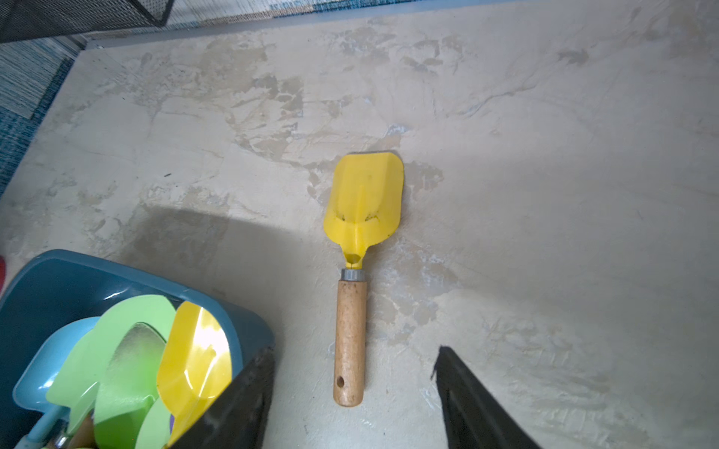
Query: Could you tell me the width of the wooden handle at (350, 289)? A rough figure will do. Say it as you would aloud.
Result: Twenty-one millimetres.
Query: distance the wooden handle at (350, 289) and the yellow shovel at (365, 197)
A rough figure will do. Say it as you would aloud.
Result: Seventy millimetres.
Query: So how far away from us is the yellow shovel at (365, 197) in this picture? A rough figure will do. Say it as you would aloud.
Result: Two hundred seven millimetres.
